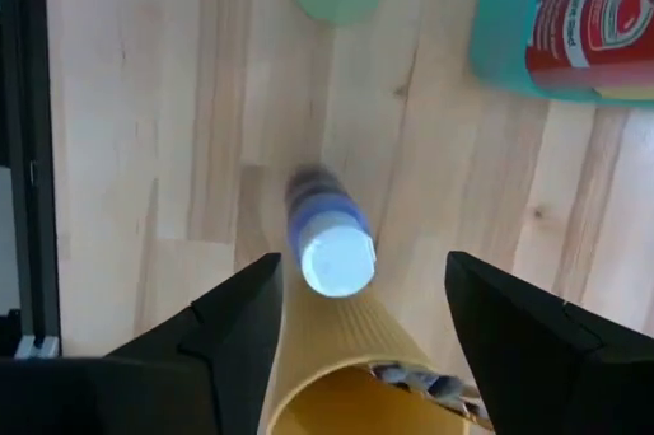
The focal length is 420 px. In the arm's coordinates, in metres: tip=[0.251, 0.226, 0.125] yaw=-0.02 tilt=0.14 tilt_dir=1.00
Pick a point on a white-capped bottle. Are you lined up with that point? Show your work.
White-capped bottle: at (335, 257)
Where the gripper would land: (357, 229)
Error right in the picture ≈ -0.008 m
Error up in the picture ≈ -0.009 m
Picture right, in the arm's axes = (cos(yaw), sin(yaw)) = (cos(-0.02), sin(-0.02)) = (1.000, -0.020)
Picture up, in the arm's axes = (-sin(yaw), cos(yaw)) = (0.020, 1.000)
Move = error right * picture right + error up * picture up = -0.008 * (1.000, -0.020) + (-0.009) * (0.020, 1.000) = (-0.008, -0.009) m
Target = tip + move = (0.251, 0.226) + (-0.008, -0.009) = (0.243, 0.217) m
Length of the move = sqrt((-0.008)^2 + (-0.009)^2) = 0.012 m
Lined up (within 0.02 m)? 0.012 < 0.02, so yes
